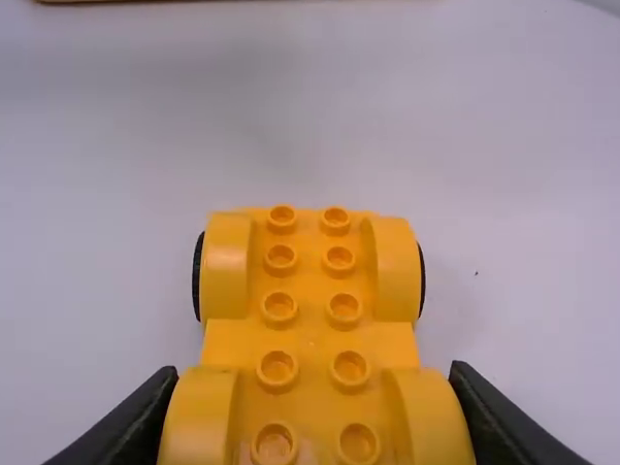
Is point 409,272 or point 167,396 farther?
point 409,272

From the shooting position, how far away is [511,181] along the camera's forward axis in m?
0.182

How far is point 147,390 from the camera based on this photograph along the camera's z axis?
78 mm

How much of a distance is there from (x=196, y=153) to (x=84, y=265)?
0.071 m

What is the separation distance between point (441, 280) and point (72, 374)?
0.115 m

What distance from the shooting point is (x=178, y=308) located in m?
0.124

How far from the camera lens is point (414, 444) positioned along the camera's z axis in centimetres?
6.9

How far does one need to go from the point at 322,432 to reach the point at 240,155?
13.0cm

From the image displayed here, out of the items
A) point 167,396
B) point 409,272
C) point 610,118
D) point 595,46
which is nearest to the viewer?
point 167,396

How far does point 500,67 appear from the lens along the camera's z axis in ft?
0.903

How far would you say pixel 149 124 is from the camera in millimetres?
196

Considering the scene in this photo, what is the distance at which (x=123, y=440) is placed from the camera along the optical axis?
0.200 ft

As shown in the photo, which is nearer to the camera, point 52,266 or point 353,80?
point 52,266

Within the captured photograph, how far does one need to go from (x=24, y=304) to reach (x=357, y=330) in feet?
0.330

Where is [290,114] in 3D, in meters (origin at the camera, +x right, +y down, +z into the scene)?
(-0.010, -0.061, 0.210)

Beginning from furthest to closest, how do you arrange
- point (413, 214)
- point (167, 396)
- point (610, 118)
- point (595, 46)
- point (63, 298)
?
point (595, 46)
point (610, 118)
point (413, 214)
point (63, 298)
point (167, 396)

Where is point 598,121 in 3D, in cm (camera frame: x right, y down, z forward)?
(16.6, -6.4, 23.0)

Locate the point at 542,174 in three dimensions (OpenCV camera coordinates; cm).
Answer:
(10.9, -2.7, 18.8)

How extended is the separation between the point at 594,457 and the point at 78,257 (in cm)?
16.2

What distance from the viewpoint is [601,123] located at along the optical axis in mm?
228

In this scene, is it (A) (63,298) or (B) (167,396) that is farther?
(A) (63,298)

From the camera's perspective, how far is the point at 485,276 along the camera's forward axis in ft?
0.462

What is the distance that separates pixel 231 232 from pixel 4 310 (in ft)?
0.247
